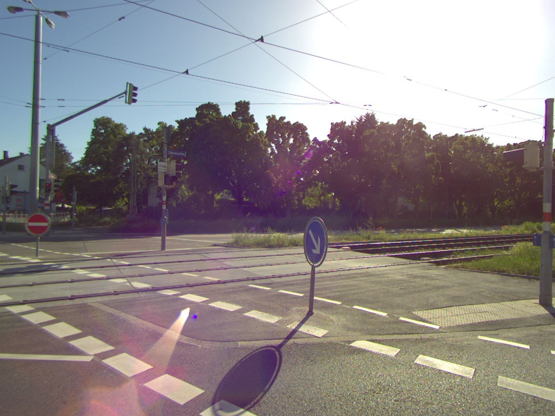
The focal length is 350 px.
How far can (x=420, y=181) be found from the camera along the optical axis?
45191 mm

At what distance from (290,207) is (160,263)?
41.8 meters

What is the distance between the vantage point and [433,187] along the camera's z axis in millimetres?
51089

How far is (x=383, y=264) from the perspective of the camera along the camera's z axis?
9.06 m

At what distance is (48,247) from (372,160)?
36476 millimetres

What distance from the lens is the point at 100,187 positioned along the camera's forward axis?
108ft

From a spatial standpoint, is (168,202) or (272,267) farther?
(168,202)

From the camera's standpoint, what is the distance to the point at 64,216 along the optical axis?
3594 cm

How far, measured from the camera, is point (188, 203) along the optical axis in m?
48.2

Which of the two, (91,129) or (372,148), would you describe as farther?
(91,129)

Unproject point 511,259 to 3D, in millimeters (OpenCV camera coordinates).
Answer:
(5889, 1257, 8922)

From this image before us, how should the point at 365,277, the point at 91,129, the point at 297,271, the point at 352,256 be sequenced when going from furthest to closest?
the point at 91,129 → the point at 352,256 → the point at 297,271 → the point at 365,277

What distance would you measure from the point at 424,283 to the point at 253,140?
26883 millimetres

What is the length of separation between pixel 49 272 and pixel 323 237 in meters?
6.31

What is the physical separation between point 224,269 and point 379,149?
1474 inches

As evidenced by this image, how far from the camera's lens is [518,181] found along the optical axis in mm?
52579

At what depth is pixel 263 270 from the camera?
781cm

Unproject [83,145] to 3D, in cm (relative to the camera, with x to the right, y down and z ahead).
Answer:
(-3819, -1184, 6708)

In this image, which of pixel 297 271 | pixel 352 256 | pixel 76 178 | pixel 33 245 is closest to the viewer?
pixel 297 271

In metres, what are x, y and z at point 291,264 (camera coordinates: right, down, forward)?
(0.35, 1.38, 8.71)

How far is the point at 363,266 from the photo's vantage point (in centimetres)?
876

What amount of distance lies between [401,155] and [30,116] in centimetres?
3508

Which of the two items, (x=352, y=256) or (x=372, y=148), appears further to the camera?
(x=372, y=148)
